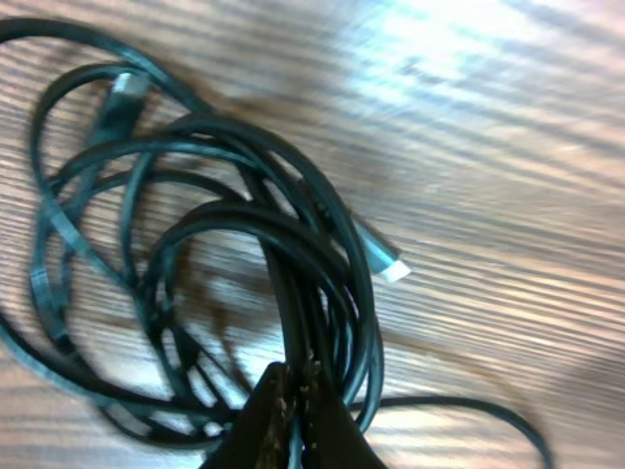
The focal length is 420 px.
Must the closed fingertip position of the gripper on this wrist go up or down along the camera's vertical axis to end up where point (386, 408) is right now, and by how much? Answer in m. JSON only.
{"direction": "down", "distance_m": 0.041}

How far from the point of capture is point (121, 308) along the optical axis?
0.541 ft

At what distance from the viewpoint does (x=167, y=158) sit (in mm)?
144

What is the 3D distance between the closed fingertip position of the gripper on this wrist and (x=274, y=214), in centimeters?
5.5

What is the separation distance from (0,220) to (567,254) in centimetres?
21.1

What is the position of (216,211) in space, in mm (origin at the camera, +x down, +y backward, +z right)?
(-7, -137, -31)

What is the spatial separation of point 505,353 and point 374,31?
0.133 m

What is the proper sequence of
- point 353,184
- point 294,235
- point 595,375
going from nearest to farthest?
point 294,235
point 353,184
point 595,375

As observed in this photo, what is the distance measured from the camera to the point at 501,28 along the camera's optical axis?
13.3 cm

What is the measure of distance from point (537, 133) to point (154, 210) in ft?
0.444

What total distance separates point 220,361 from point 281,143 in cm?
9.4

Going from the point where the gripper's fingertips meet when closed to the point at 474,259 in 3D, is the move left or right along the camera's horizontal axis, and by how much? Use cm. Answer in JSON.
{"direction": "right", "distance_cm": 6.4}

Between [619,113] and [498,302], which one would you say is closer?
[619,113]

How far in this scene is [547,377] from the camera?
177mm

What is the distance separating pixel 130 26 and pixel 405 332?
14.6 centimetres

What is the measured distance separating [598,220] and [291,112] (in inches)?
4.60

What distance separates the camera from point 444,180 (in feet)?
0.489

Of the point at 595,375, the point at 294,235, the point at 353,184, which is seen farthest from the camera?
the point at 595,375

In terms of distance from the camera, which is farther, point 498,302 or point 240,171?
point 498,302

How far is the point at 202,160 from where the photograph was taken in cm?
14.4

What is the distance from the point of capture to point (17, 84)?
5.40 inches

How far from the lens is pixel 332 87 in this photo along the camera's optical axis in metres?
0.139

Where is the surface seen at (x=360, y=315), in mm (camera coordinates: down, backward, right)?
(24, -125, 14)

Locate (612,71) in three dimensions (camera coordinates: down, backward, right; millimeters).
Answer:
(-53, -138, 97)

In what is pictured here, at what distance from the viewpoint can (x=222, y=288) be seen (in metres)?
0.162

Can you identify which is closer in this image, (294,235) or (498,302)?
(294,235)

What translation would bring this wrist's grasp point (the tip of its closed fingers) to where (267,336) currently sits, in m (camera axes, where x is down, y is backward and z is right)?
(0.007, -0.074, -0.014)
